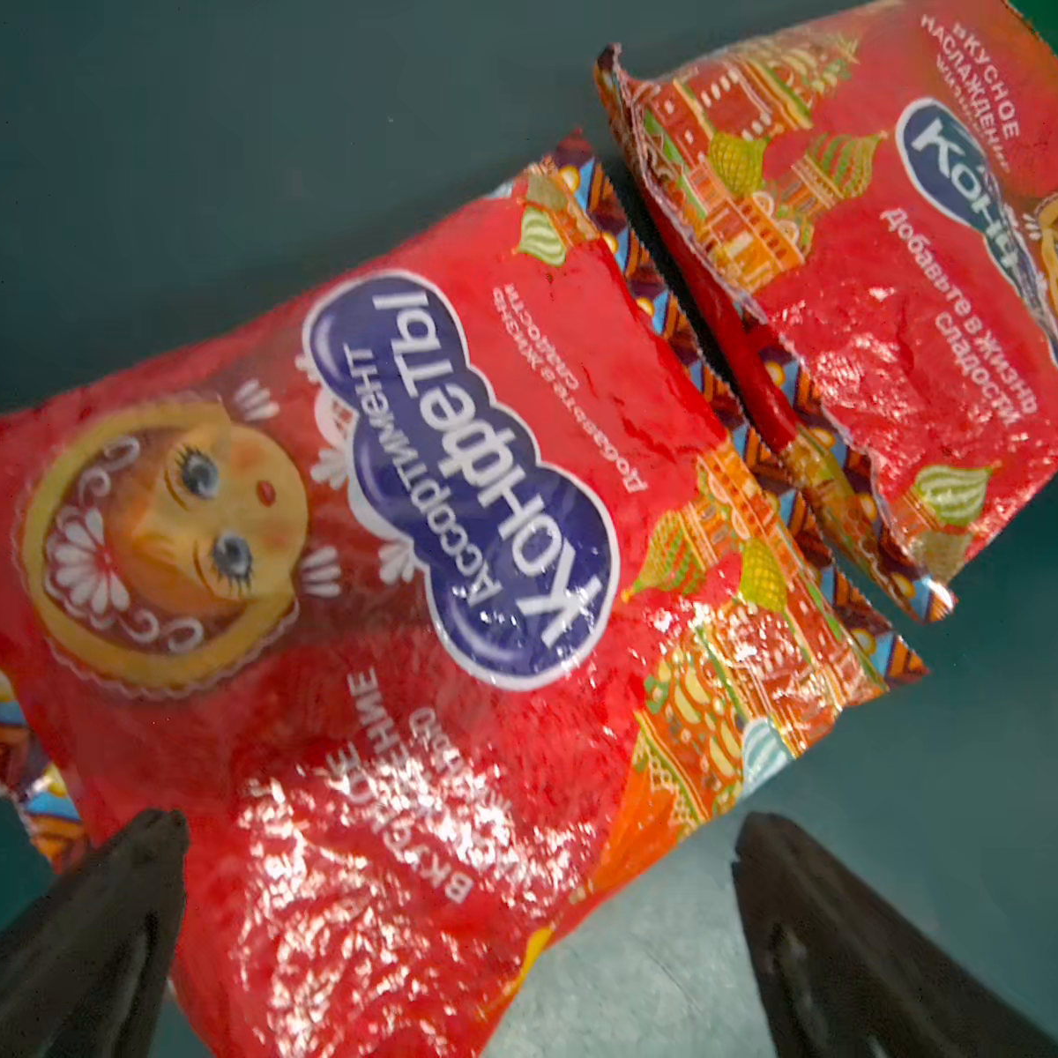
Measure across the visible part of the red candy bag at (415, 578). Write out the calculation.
Actual size ≈ 24.0 cm
Edge pixels: (29, 828), (718, 384)
Size in pixels = √((718 − 29)² + (828 − 384)²) = 820 px
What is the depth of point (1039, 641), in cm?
25.0
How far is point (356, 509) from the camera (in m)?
0.153
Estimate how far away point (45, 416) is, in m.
0.152
